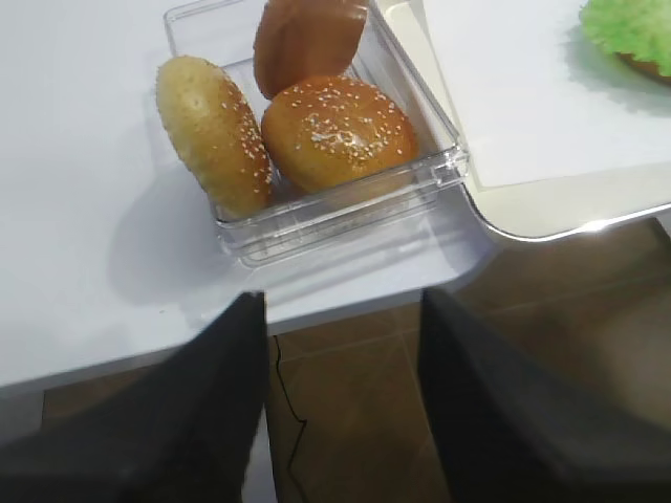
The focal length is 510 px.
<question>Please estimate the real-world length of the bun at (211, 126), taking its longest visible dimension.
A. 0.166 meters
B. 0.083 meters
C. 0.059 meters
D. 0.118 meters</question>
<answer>B</answer>
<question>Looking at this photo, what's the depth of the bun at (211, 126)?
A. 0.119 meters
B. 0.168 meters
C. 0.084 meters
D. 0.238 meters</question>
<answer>D</answer>
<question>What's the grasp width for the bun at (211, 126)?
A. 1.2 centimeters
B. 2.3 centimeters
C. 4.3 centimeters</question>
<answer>C</answer>
